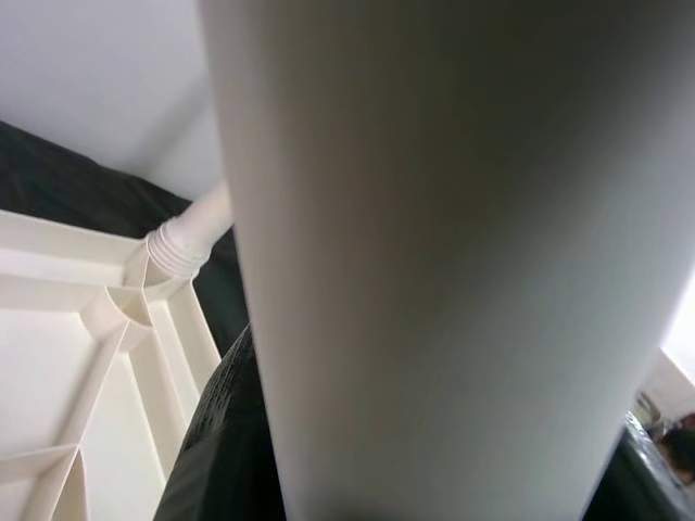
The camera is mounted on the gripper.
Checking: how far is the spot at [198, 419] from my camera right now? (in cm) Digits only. 6.6
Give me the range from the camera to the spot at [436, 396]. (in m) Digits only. 0.052
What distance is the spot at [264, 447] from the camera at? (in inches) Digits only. 2.5
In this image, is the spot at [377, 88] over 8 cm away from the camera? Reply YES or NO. NO
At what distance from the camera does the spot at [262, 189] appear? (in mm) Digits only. 53
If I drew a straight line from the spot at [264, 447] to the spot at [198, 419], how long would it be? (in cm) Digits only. 1.1
